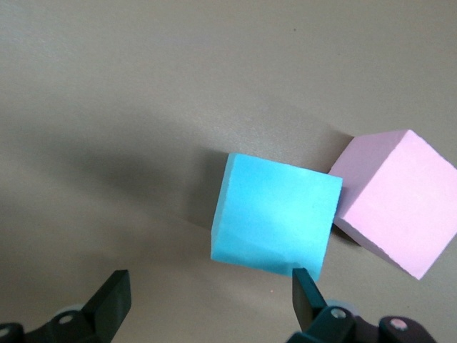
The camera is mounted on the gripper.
I need to line up with the pink block at (397, 207). How far sideways?
1. 10.5 centimetres right
2. 10.5 centimetres left
1
How should I move — left/right, up/down — so the gripper aims at the light blue block at (276, 207)?
1. 3.6 centimetres right; 4.3 centimetres up
2. 3.6 centimetres left; 4.3 centimetres up
3. 3.6 centimetres right; 4.3 centimetres down
4. 3.6 centimetres left; 4.3 centimetres down
1
According to the camera on the gripper, do we move up or down to point at the pink block at (397, 207)?
1. up
2. down
1
